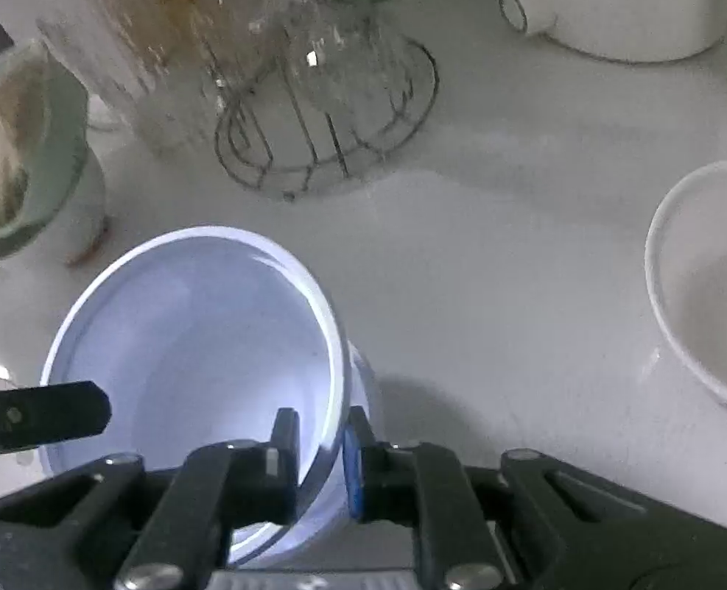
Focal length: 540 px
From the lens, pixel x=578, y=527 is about 6.5 centimetres away.
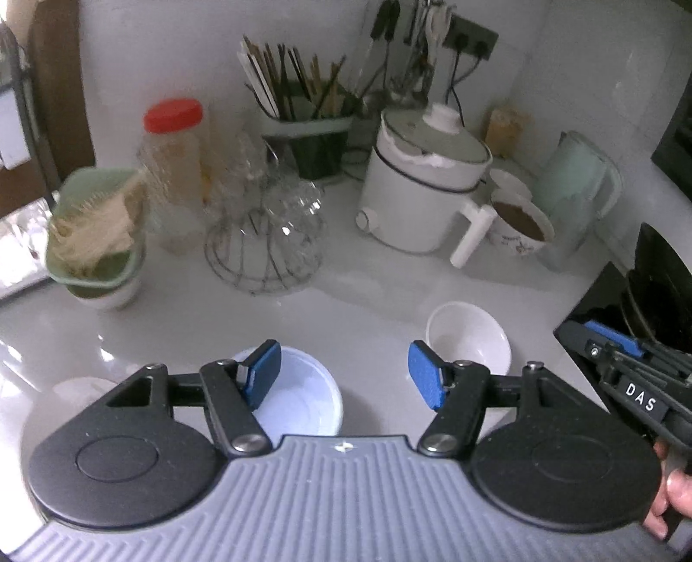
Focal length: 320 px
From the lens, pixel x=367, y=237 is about 51.9 centimetres away.
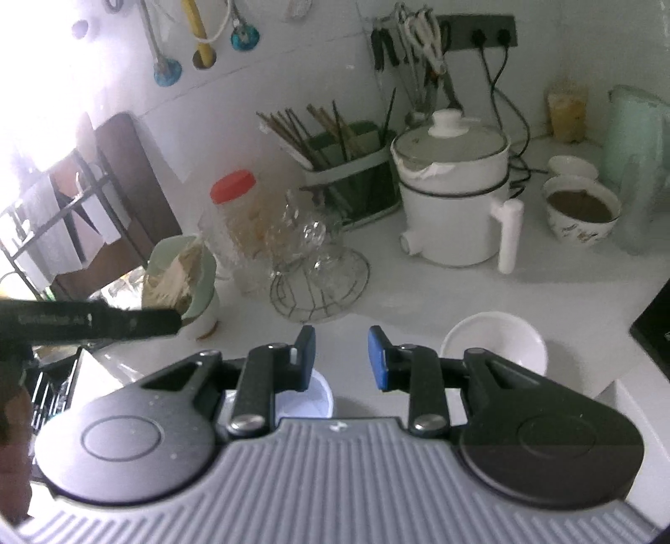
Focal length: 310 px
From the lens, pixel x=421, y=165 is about 36.6 centimetres away.
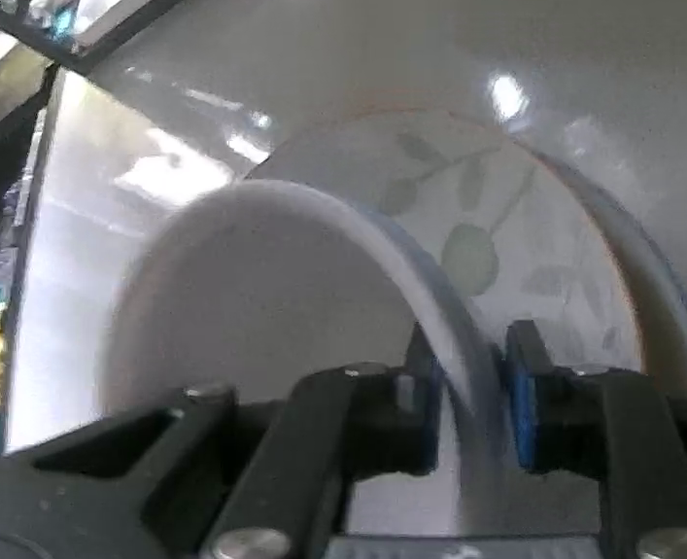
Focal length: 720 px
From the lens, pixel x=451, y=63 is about 27.7 centimetres away.
